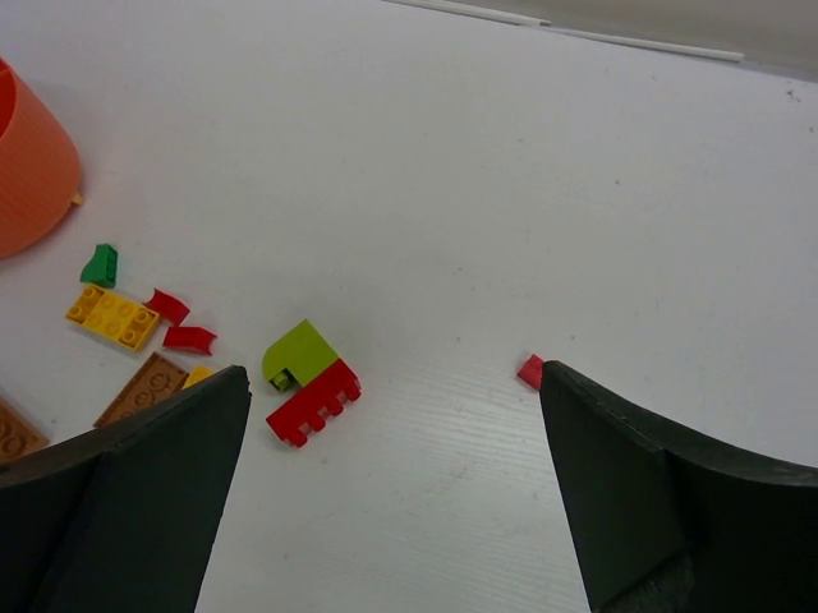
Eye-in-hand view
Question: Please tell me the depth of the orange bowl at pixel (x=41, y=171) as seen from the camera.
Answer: 36.9 cm

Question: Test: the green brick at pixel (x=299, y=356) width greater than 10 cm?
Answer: no

